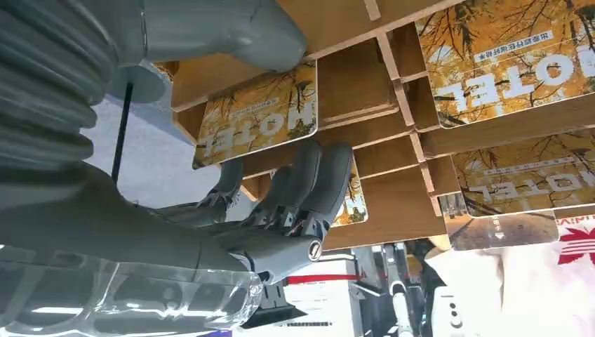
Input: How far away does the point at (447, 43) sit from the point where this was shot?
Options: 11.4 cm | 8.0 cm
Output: 11.4 cm
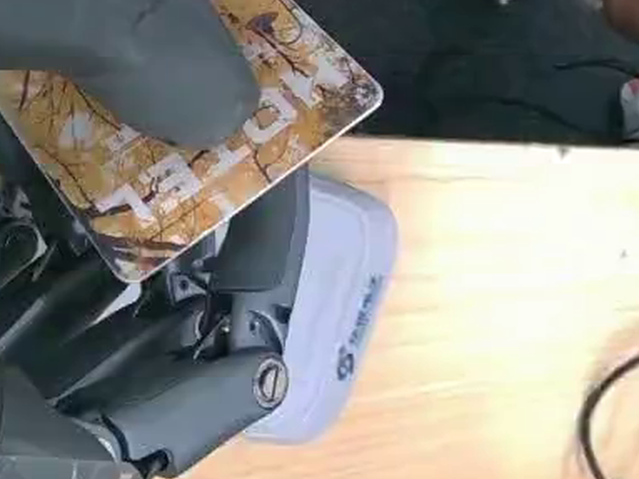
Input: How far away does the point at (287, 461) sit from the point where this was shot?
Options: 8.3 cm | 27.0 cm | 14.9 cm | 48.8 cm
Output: 27.0 cm
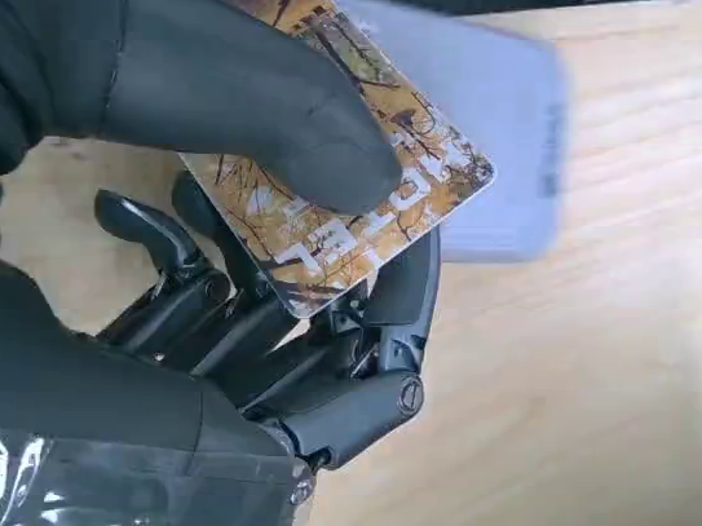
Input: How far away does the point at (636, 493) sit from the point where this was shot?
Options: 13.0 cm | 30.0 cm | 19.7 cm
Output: 30.0 cm
